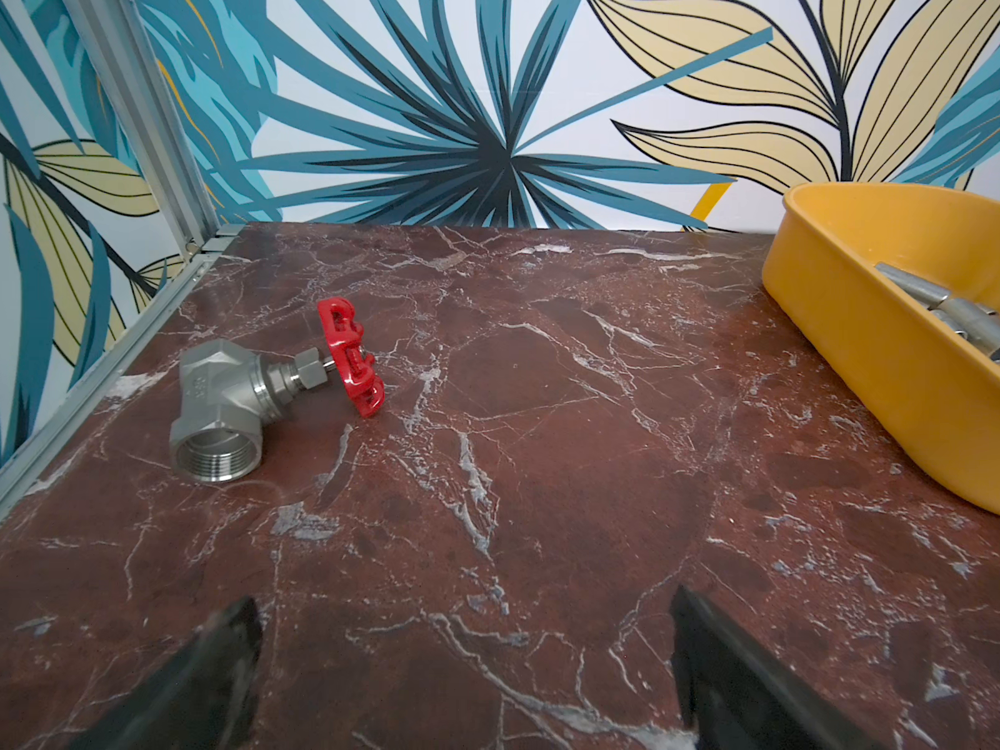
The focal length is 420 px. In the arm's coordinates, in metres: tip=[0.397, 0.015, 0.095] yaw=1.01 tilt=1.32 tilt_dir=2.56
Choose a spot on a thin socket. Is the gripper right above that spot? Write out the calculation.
Thin socket: at (933, 290)
Spot straight below the gripper: (458, 710)
Offset right in the image: about 0.350 m
Offset up in the image: about 0.231 m
Image right, in the arm's axes = (cos(yaw), sin(yaw)) = (cos(1.01), sin(1.01)) = (0.532, 0.847)
Image up, in the arm's axes = (-sin(yaw), cos(yaw)) = (-0.847, 0.532)
Move = offset right * image right + offset up * image up = 0.350 * (0.532, 0.847) + 0.231 * (-0.847, 0.532) = (-0.009, 0.419) m
New position = tip + move = (0.397, 0.015) + (-0.009, 0.419) = (0.388, 0.434) m
Length of the move = sqrt((-0.009)^2 + 0.419^2) = 0.419 m
Lined up (within 0.02 m)? 0.419 >= 0.02, so no
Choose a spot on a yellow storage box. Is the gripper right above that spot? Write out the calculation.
Yellow storage box: at (912, 368)
Spot straight below the gripper: (458, 710)
Offset right in the image: about 0.234 m
Offset up in the image: about 0.126 m
Image right, in the arm's axes = (cos(yaw), sin(yaw)) = (cos(1.01), sin(1.01)) = (0.532, 0.847)
Image up, in the arm's axes = (-sin(yaw), cos(yaw)) = (-0.847, 0.532)
Move = offset right * image right + offset up * image up = 0.234 * (0.532, 0.847) + 0.126 * (-0.847, 0.532) = (0.018, 0.265) m
New position = tip + move = (0.397, 0.015) + (0.018, 0.265) = (0.415, 0.280) m
Length of the move = sqrt(0.018^2 + 0.265^2) = 0.266 m
Lined up (within 0.02 m)? 0.266 >= 0.02, so no
